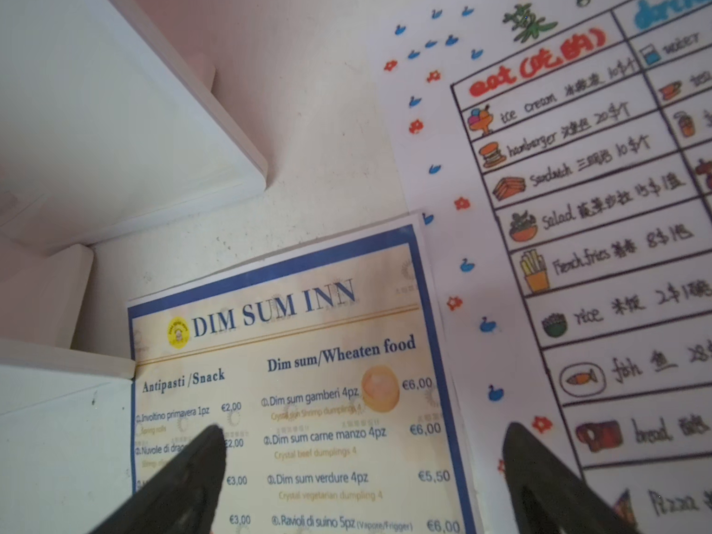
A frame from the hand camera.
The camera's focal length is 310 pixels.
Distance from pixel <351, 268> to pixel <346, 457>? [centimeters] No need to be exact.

It comes to 9 cm.

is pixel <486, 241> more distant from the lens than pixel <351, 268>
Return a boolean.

false

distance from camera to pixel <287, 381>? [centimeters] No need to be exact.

About 17 cm.

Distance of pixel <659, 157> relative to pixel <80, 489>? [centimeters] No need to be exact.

Looks like 37 cm.

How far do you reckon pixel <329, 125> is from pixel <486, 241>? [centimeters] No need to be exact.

Roughly 11 cm in a straight line.

